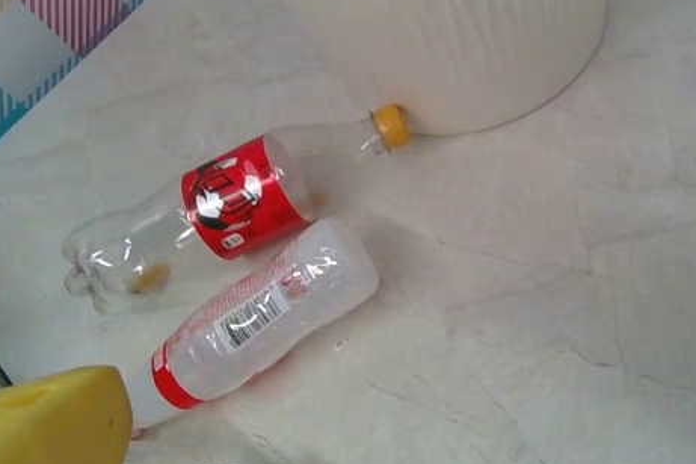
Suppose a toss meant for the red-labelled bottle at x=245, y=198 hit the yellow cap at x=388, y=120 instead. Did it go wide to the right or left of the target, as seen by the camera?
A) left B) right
B
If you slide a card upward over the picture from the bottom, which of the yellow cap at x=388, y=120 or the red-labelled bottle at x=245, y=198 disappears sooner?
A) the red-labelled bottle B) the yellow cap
A
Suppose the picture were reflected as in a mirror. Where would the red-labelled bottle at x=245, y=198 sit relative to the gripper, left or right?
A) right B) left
A
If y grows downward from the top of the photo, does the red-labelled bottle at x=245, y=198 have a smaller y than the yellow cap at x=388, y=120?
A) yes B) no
B
